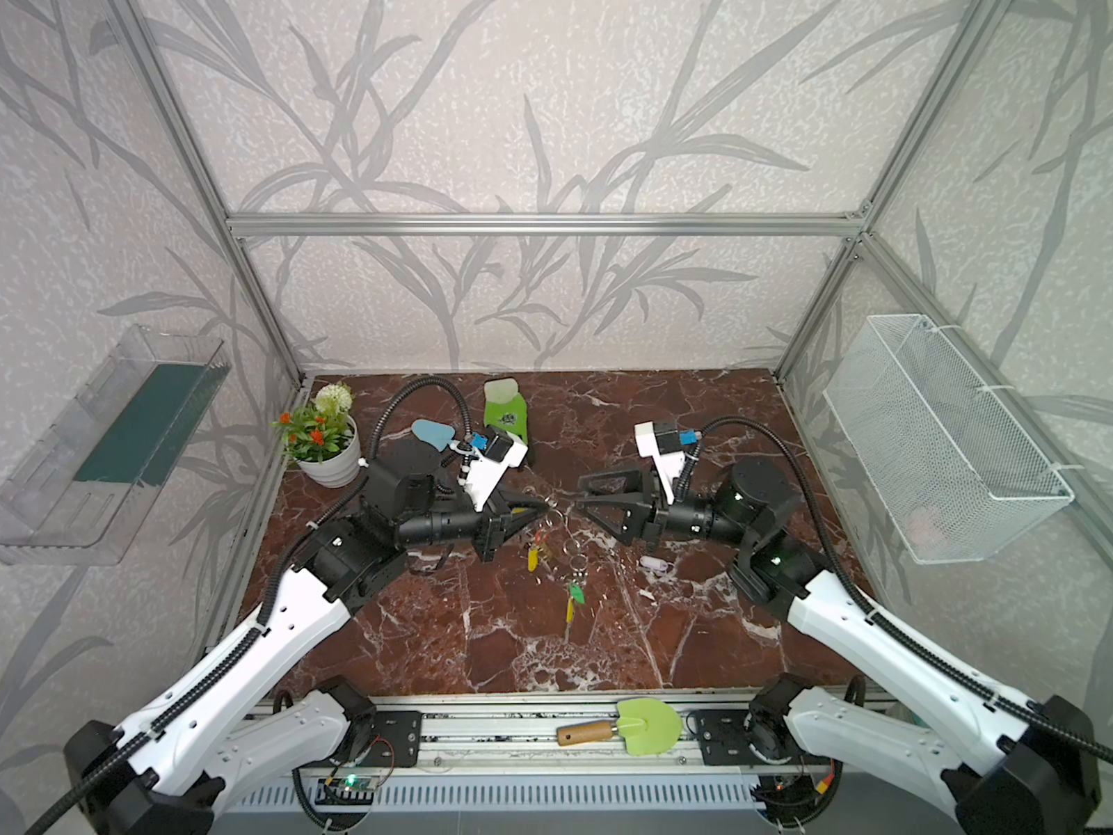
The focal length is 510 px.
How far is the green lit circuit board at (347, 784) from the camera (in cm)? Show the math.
Edges: (316, 784), (378, 784)
True size ≈ 8.5 cm
Size in pixels = 378 - 316 = 62 px
Depth = focal length * true size / size in pixels = 510 * 8.5 / 62 = 69.9 cm
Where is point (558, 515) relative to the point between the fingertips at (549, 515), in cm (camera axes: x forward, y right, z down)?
0.9, 1.1, 0.2
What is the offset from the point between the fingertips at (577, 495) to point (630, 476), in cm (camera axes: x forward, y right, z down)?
0.5, 6.6, -2.2
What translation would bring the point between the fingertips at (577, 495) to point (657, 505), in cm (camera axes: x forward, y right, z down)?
-4.2, 8.7, 0.6
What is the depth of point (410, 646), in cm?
83.8
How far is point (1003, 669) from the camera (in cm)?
71.8
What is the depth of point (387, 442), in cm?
110.4
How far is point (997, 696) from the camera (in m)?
0.423
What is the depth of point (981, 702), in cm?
42.3
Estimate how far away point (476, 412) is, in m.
1.155
